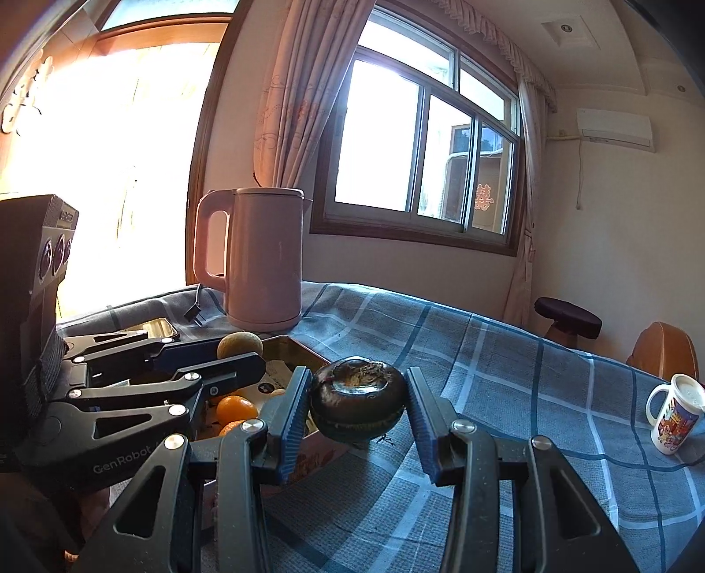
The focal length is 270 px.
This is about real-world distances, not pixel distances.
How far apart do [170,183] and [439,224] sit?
1497 mm

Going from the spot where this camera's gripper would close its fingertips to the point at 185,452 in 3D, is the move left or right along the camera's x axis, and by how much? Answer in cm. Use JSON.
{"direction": "left", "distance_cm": 5.2}

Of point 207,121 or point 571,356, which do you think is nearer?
point 571,356

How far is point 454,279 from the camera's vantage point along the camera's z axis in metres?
1.739

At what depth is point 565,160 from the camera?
1.645 meters

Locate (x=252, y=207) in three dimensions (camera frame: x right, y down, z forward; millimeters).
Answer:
(-155, -144, 367)

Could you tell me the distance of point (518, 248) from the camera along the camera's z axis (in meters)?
2.021

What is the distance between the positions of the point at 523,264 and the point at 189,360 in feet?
8.032

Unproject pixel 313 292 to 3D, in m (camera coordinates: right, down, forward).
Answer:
(-0.085, -0.022, 0.539)

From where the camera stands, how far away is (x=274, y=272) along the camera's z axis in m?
0.411

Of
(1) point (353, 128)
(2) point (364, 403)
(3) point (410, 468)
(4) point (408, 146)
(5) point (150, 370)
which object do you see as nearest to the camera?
(2) point (364, 403)

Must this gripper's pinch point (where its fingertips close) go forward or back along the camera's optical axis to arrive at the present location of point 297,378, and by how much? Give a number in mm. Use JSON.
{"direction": "back", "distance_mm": 23}

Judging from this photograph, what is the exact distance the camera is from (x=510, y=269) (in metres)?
2.070

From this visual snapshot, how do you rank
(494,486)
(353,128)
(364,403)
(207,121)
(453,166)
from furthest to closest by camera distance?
(453,166) → (353,128) → (207,121) → (364,403) → (494,486)

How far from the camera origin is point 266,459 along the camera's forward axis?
0.067 m

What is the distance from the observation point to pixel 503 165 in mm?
1832

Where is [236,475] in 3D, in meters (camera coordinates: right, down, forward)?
(-0.031, 0.044, 0.054)

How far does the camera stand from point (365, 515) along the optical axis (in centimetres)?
15.4

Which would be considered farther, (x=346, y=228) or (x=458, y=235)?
(x=458, y=235)

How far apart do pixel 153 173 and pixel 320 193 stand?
2.490ft

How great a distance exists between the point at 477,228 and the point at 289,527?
205.4 cm

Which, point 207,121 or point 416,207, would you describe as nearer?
point 207,121

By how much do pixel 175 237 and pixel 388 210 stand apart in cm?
106.2

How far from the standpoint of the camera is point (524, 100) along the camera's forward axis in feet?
4.660

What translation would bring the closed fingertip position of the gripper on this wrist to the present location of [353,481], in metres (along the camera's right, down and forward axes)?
(-0.003, 0.107, 0.056)

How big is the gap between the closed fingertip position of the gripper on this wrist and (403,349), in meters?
0.277

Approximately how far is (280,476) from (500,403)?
319 millimetres
